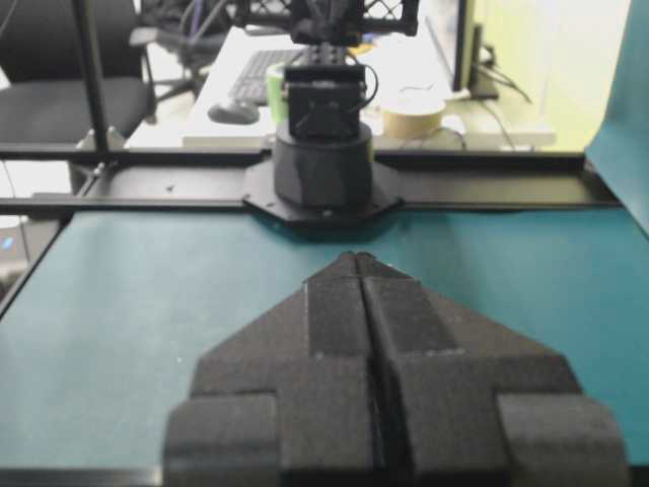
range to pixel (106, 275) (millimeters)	616
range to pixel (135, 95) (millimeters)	2014
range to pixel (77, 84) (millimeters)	2086
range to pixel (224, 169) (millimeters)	822
